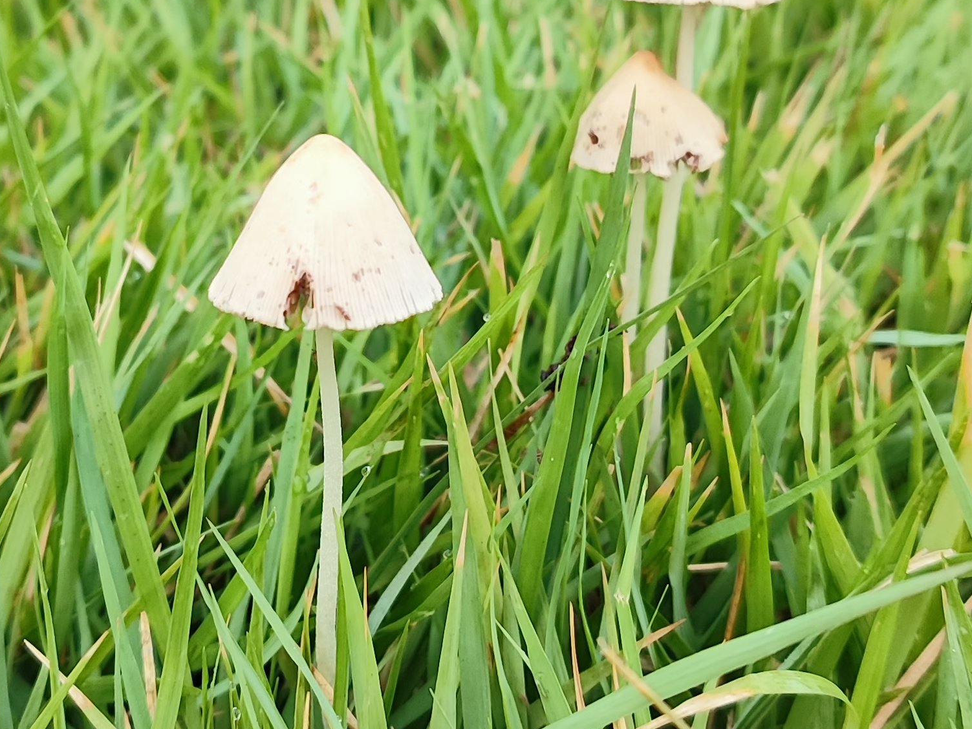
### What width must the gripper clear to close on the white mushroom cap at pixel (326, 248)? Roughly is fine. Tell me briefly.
Somewhere near 0.02 m.

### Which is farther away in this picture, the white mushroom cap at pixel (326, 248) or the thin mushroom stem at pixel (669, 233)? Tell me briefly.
The more distant is the thin mushroom stem.

